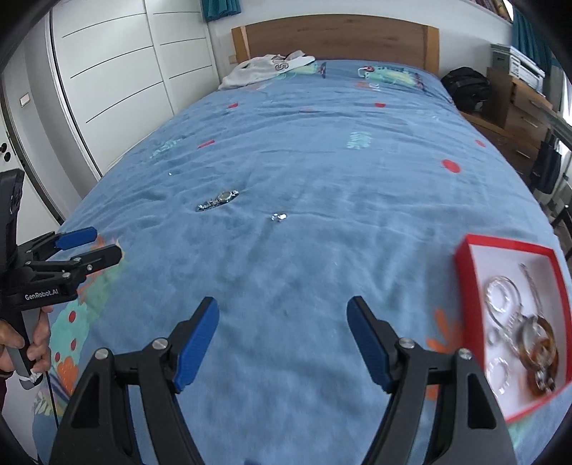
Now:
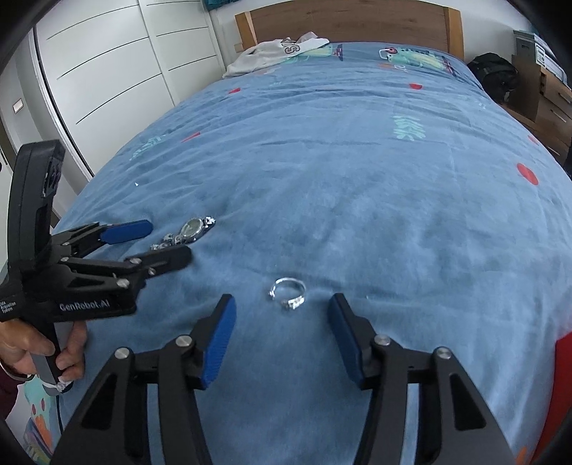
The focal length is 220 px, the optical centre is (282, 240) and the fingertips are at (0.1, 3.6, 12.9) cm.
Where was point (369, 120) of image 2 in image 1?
[332, 136]
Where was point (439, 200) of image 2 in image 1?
[363, 180]
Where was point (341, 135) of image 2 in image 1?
[312, 146]
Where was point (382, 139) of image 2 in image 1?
[337, 149]
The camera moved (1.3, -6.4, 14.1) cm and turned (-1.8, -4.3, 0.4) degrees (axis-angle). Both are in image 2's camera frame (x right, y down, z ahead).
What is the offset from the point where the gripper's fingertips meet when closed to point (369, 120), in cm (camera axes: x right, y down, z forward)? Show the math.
Match in image 1: (332, 136)
Lens distortion: too large to triangulate
Estimated depth ≈ 24.8 cm
Right of the camera ≈ 11.6 cm
Down from the camera ≈ -16.2 cm
From the fingertips = (right, down, depth) - fingertips = (11.6, -16.2, 24.8) - (0.1, 3.6, 12.9) = (11.5, -19.8, 11.9) cm
If I closed now, would that point be between the fingertips? no
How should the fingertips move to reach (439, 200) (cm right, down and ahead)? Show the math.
Match in image 1: (363, 180)
Lens distortion: too large to triangulate
Estimated depth ≈ 14.1 cm
Right of the camera ≈ 12.5 cm
Down from the camera ≈ -3.2 cm
From the fingertips = (right, down, depth) - fingertips = (12.5, -3.2, 14.1) - (0.1, 3.6, 12.9) = (12.4, -6.8, 1.2) cm
If I closed now, would that point be between the fingertips? no
